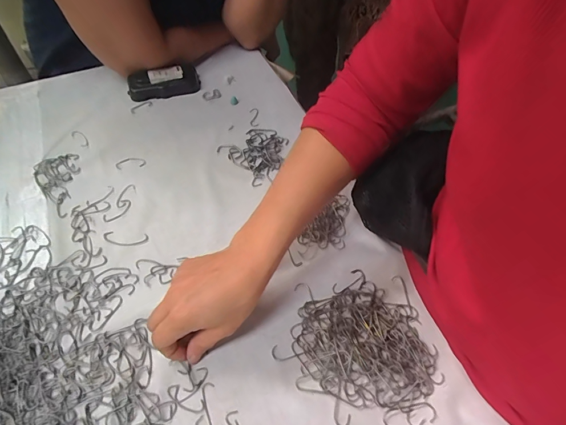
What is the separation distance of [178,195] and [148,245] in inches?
3.08

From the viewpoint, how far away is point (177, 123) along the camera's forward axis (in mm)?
519

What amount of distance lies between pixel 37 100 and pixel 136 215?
27.6 centimetres

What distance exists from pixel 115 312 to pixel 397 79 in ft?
1.114

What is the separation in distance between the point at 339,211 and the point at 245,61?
0.346 meters

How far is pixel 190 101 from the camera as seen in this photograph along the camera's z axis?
1.800 feet

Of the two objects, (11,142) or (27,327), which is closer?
(27,327)

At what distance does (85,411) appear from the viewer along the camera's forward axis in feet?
1.001

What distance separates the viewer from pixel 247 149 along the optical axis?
491mm

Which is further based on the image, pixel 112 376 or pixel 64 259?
pixel 64 259

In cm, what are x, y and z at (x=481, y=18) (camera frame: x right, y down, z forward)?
(10.1, -9.9, 18.6)

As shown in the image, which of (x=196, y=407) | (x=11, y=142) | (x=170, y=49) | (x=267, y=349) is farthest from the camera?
(x=170, y=49)

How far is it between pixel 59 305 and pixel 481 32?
416mm

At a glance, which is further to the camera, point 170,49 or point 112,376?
point 170,49

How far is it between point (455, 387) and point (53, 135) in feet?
1.853

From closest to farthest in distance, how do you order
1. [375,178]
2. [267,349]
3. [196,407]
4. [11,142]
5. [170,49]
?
[196,407]
[267,349]
[375,178]
[11,142]
[170,49]

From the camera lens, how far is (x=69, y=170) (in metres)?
0.453

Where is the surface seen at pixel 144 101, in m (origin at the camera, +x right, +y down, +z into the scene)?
(-0.213, -0.170, 0.537)

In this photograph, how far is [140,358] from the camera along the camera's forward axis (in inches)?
13.12

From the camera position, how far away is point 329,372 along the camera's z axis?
331mm

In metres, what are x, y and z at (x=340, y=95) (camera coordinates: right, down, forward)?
(0.054, -0.109, 0.335)

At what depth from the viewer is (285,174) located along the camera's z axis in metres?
0.330

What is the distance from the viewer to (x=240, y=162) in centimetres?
48.1
